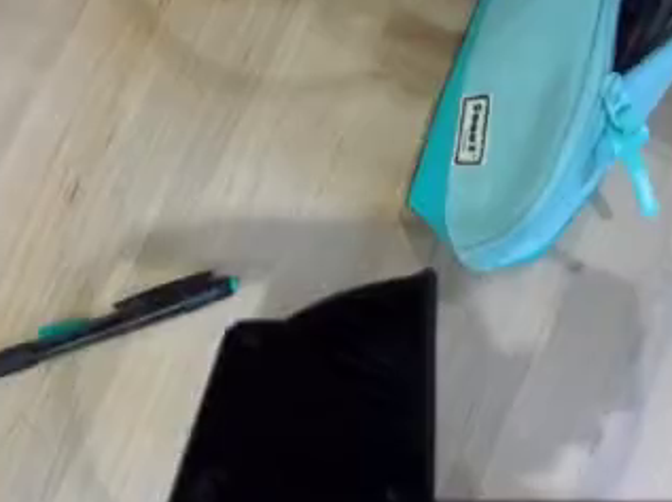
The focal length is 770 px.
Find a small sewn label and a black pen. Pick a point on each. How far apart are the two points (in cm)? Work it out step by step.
Small sewn label: at (471, 138), depth ≈ 35.5 cm
Black pen: at (179, 297), depth ≈ 36.3 cm
Gap across the image ≈ 15.6 cm
Depth gap = 36.3 - 35.5 = 0.8 cm
Distance = √(gap across the image² + depth gap²) = √(15.6² + 0.8²) = 15.6 cm
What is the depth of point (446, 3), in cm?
40.4
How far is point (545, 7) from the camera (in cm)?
33.7
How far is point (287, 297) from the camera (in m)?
0.38
